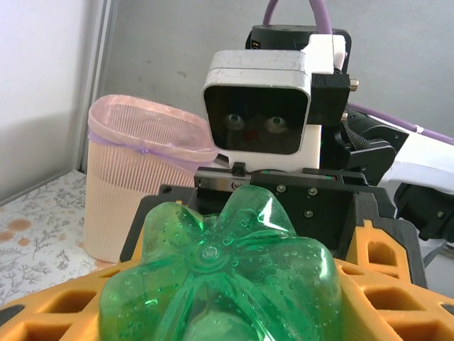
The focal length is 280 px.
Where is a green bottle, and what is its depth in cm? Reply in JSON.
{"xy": [230, 275], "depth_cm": 5.7}
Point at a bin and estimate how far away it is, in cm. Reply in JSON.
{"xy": [147, 145], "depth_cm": 44.8}
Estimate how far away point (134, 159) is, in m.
0.460
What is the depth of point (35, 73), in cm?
64.9
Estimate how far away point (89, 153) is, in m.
0.476
